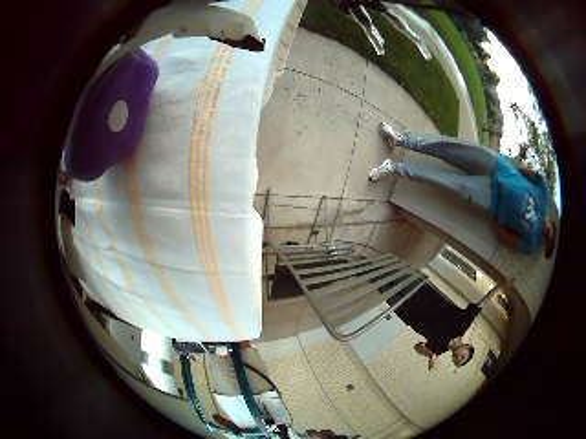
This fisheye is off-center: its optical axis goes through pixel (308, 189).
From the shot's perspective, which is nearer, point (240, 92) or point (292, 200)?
point (240, 92)

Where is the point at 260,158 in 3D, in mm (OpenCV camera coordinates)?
(-266, -254, 764)

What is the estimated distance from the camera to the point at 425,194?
1011mm

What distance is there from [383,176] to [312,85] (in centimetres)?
99.8

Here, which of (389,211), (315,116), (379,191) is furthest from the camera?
(389,211)

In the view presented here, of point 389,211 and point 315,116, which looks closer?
point 315,116

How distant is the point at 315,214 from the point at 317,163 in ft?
1.283

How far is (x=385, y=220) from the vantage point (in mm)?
1486

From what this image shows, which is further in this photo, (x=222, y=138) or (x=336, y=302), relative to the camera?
(x=336, y=302)

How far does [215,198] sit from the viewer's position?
92mm

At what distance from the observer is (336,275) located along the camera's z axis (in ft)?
1.157

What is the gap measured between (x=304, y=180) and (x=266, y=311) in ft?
5.141

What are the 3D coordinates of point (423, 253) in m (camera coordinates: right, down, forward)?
(3.181, 1.395, 2.858)

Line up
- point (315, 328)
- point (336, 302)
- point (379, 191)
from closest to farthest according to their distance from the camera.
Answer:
1. point (336, 302)
2. point (379, 191)
3. point (315, 328)

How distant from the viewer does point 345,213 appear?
117.9 centimetres

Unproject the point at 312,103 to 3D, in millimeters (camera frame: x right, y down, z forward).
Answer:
(36, -616, 747)

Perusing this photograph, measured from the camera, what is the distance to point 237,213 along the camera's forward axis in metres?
0.103

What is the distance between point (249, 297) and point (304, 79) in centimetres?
101.7

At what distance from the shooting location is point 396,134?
97.9cm

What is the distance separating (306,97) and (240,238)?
90.9cm

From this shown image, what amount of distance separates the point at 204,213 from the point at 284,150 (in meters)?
0.780

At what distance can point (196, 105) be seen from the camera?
0.208 feet

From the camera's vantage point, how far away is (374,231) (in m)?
1.473
